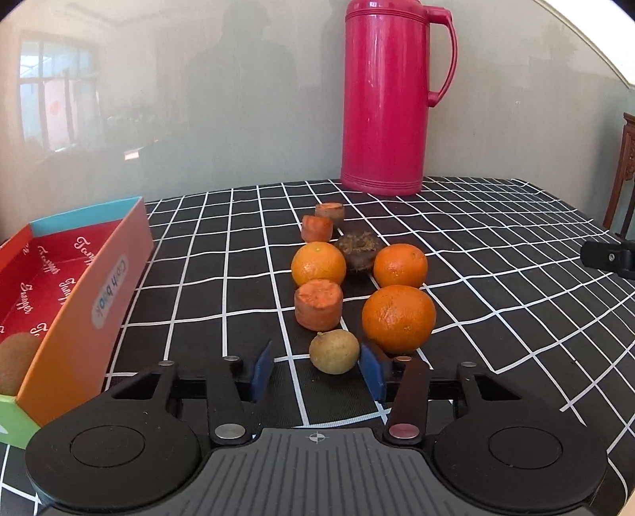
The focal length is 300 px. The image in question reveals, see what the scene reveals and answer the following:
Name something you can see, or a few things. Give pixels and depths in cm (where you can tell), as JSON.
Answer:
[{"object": "small tan round fruit", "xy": [334, 351], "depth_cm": 14.1}, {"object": "kiwi", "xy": [16, 357]}, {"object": "dark brown fruit", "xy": [359, 247], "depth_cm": 23.1}, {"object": "tall pink thermos", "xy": [383, 99], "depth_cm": 34.5}]

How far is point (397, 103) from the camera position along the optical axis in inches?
13.63

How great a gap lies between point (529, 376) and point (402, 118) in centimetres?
35.4

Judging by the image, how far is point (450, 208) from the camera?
377mm

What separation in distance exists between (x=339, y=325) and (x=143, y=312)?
0.476ft

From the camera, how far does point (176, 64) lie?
0.34 meters

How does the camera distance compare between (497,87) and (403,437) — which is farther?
(497,87)

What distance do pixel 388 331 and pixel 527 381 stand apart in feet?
0.33

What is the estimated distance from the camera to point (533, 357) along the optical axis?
0.508ft

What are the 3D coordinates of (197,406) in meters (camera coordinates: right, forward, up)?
(-0.060, 0.129, -0.066)

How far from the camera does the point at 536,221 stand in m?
0.36

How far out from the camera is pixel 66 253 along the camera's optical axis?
24.5cm

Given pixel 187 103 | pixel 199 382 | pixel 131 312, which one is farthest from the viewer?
pixel 187 103

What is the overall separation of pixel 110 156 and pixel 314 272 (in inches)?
17.26

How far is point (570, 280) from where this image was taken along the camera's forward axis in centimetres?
22.9

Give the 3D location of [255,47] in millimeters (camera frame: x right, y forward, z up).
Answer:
(-96, 354, 353)

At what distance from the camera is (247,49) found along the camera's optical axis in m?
0.35

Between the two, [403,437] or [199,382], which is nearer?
[403,437]
